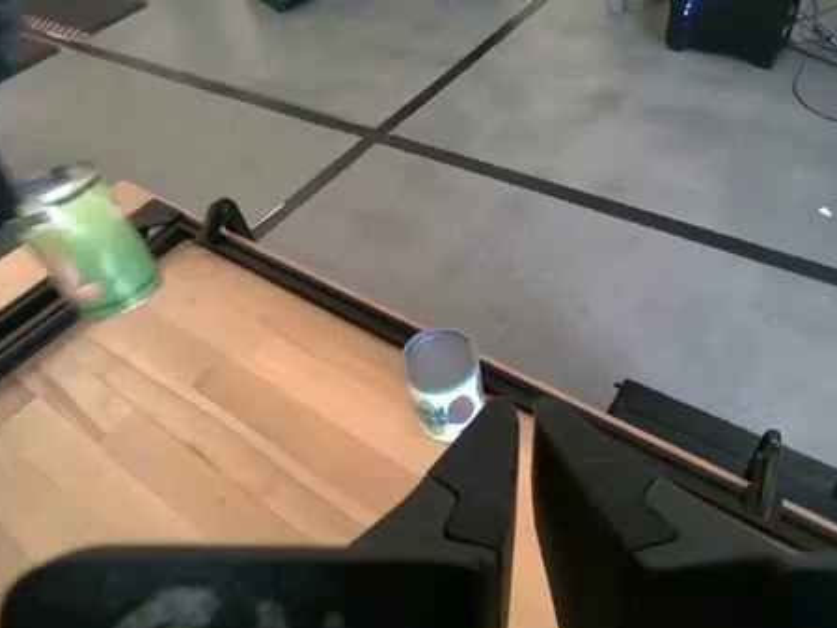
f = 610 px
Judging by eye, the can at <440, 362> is 0.495 m from the camera.
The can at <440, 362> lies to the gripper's left.
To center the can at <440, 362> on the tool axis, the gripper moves 0.030 m to the left and 0.142 m down.
